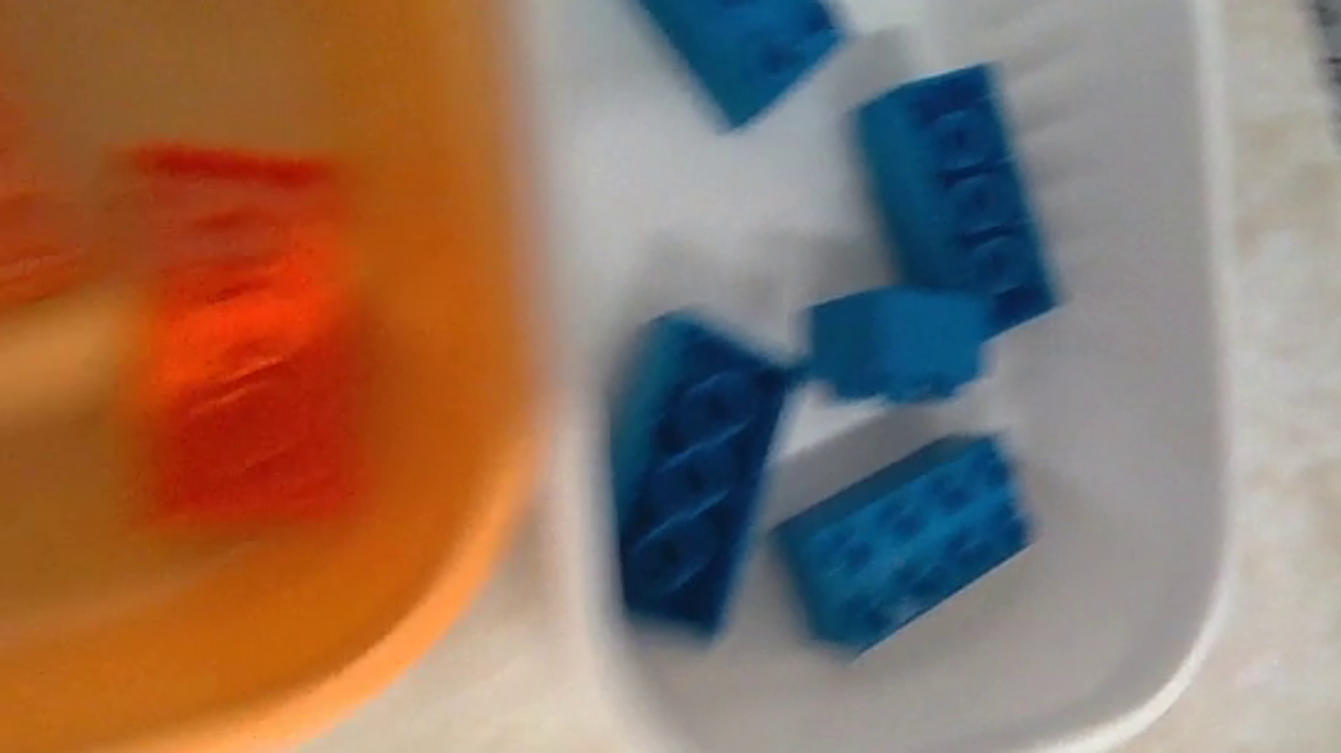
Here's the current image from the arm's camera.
In this shot, the vertical image direction of the blue brick at <946, 173> with respect to the orange brick at <252, 353> is up.
The blue brick at <946, 173>, compared to the orange brick at <252, 353>, appears on the right side in the image.
